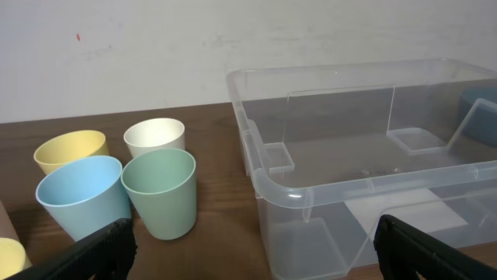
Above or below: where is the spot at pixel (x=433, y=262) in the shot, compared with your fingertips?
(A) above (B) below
(B) below
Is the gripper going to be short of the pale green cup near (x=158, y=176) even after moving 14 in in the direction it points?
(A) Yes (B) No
(B) No
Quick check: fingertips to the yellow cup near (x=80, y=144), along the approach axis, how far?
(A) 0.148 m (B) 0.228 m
(B) 0.228 m
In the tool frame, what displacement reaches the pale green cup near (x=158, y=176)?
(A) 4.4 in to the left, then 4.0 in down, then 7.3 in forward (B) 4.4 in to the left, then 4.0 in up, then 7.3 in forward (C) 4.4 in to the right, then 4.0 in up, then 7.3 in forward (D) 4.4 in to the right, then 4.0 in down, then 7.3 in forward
(A) 4.4 in to the left, then 4.0 in down, then 7.3 in forward
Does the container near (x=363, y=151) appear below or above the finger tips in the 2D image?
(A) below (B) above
(B) above
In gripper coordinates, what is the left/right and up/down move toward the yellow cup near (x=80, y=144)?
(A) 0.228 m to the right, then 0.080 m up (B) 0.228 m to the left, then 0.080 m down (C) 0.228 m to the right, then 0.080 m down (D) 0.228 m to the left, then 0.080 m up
(B) 0.228 m to the left, then 0.080 m down
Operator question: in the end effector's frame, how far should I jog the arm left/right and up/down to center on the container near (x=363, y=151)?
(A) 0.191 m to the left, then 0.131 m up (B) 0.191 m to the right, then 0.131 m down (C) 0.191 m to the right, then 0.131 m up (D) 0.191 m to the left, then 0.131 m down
(B) 0.191 m to the right, then 0.131 m down
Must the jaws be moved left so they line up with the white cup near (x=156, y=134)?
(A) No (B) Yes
(B) Yes
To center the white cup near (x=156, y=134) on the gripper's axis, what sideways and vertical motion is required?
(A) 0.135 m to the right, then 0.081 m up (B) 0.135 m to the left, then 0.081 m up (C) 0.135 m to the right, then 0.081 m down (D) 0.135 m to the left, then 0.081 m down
(D) 0.135 m to the left, then 0.081 m down
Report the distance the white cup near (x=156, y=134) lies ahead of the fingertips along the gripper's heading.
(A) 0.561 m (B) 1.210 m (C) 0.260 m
(C) 0.260 m
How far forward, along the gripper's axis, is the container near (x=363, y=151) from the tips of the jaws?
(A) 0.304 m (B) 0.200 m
(A) 0.304 m
